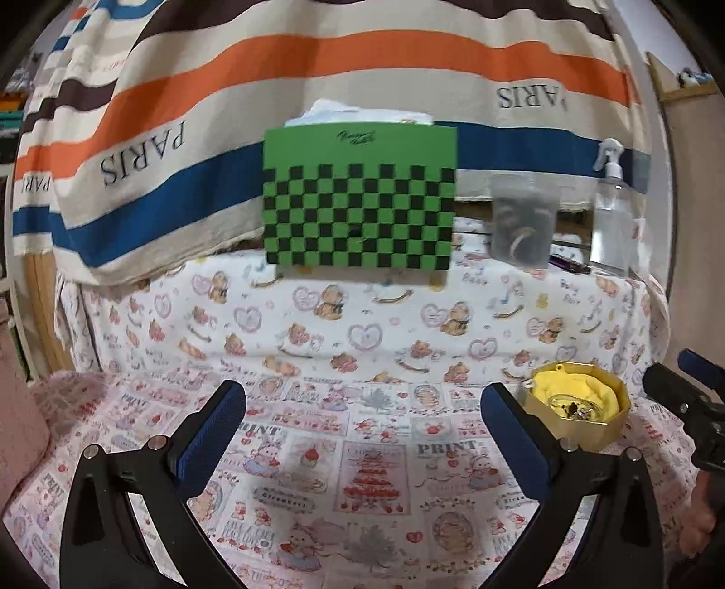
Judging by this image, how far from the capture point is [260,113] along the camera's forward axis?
0.813 feet

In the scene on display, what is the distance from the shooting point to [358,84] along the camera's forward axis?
0.908ft

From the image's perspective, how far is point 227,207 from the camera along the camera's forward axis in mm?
281

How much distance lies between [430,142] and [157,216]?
299 millimetres

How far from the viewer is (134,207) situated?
23.7 centimetres

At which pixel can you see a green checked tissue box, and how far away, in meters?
(360, 209), 0.231 meters

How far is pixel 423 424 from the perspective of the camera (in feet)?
0.800

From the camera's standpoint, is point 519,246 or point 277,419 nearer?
point 277,419

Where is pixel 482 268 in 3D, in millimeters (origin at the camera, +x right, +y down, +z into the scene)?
(126, -35, 267)

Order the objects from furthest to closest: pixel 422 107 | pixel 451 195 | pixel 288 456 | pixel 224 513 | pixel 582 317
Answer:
pixel 422 107 > pixel 582 317 > pixel 451 195 > pixel 288 456 > pixel 224 513

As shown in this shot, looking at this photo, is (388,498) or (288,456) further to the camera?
(288,456)

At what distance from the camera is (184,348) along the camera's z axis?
322mm

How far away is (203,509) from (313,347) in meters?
0.202

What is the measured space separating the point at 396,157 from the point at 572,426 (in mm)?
279

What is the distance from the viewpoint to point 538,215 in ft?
0.847

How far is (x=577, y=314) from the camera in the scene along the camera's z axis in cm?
26.2

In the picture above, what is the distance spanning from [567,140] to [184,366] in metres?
0.616

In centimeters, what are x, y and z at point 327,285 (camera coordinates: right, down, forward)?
(-3.3, -1.7, 27.8)
